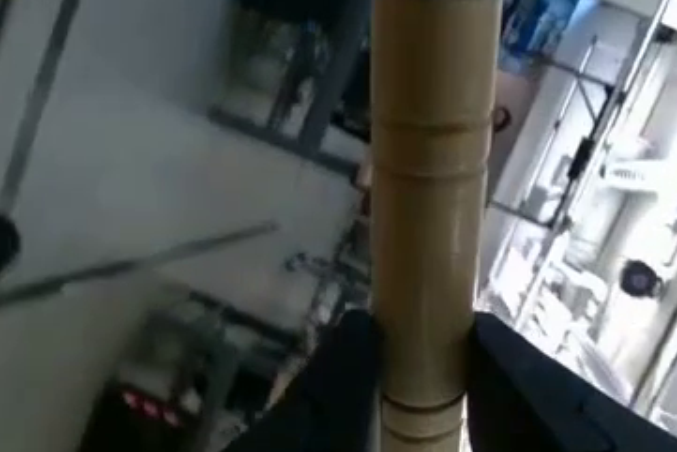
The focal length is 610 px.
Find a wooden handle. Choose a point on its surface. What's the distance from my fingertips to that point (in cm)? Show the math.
Where the fingertips would meet: at (431, 333), depth ≈ 10.9 cm
Wooden handle: at (428, 175), depth ≈ 8.4 cm
Ahead = object depth - fingertip depth = 8.4 - 10.9 = -2.5 cm
Right of the fingertips ≈ -0.3 cm
Down from the fingertips ≈ -2.6 cm
Distance = √(ahead² + right² + down²) = √((-2.5)² + (-0.3)² + (-2.6)²) = 3.6 cm
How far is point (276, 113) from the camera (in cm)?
332.2
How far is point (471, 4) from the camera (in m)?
0.075
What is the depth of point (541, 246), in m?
3.881
